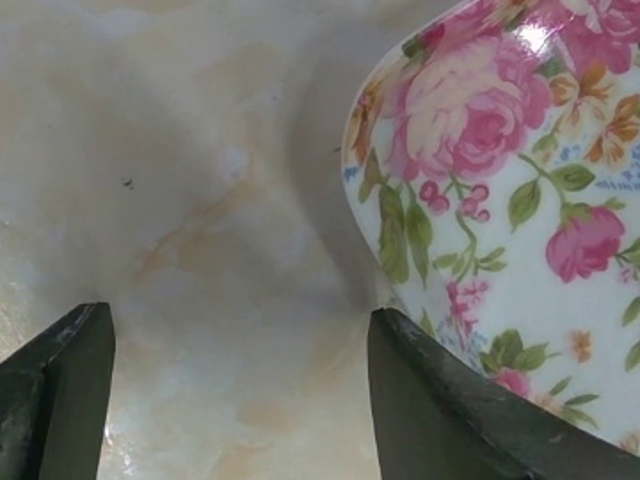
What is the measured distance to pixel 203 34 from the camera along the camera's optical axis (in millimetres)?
134

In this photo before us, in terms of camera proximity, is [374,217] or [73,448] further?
[374,217]

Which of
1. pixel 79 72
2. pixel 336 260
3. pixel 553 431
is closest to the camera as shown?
pixel 553 431

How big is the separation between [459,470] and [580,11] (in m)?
0.091

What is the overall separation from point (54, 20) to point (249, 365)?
0.251ft

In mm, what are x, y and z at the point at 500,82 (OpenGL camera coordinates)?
(32, 29, -144)

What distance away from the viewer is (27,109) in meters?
0.132

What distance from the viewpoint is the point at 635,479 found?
0.242 feet

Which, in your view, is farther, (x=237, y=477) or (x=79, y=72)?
(x=237, y=477)

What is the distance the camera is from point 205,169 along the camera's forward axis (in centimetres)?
14.2

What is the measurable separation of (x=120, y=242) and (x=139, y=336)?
20 millimetres

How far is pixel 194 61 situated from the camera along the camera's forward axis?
13.5cm

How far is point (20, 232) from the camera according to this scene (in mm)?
139

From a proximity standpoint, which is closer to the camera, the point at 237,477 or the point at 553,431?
the point at 553,431

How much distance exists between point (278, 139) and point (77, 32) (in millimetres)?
41

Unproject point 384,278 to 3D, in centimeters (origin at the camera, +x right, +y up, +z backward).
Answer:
(1.2, -0.8, -15.5)

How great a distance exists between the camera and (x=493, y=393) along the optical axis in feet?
0.337

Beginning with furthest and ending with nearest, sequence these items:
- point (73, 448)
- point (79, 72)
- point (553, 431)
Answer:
point (79, 72), point (73, 448), point (553, 431)

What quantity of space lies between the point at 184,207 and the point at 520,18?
0.070 meters

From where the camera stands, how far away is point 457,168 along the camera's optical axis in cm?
14.8

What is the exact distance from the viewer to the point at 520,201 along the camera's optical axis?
0.152m

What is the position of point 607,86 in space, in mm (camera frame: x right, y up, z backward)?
(52, 28, -147)
